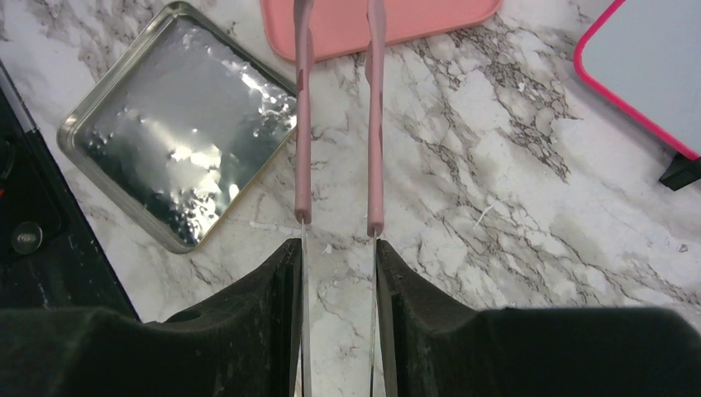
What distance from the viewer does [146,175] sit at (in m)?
0.333

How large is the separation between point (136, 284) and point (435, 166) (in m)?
0.288

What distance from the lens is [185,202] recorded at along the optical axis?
1.070 ft

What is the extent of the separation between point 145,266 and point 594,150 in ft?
1.343

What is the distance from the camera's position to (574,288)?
0.953 ft

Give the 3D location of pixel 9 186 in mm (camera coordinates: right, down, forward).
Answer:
(-328, -13, 339)

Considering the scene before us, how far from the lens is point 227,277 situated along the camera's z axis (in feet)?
1.038

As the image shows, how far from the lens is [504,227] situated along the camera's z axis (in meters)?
0.302

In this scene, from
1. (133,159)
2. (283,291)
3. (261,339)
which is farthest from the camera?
(133,159)

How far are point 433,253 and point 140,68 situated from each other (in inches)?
13.04

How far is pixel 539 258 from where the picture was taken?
0.971 ft

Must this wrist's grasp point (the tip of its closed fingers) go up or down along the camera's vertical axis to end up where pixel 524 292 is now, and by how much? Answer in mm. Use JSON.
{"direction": "down", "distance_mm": 57}

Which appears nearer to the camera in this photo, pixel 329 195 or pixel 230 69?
pixel 329 195

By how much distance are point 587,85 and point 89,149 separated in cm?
46.4

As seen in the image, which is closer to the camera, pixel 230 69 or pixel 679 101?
pixel 679 101

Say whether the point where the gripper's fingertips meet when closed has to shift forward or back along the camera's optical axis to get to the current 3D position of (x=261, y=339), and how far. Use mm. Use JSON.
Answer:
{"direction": "back", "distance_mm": 75}

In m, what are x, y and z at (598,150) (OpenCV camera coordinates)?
(0.210, -0.042, 0.303)

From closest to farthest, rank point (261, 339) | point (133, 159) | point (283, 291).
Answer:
1. point (261, 339)
2. point (283, 291)
3. point (133, 159)

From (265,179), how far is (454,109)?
0.180 metres

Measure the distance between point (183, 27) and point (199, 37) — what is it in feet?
0.069

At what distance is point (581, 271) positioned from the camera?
292 millimetres

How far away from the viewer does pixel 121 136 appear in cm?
34.2

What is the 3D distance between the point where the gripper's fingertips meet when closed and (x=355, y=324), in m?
0.175

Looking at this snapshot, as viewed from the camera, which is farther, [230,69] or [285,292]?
[230,69]

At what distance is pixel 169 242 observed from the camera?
0.323 metres

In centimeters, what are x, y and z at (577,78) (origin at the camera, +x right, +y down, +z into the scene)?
(19.8, -10.8, 31.3)

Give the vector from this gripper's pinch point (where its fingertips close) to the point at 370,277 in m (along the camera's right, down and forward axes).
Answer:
(0.021, 0.046, 0.156)
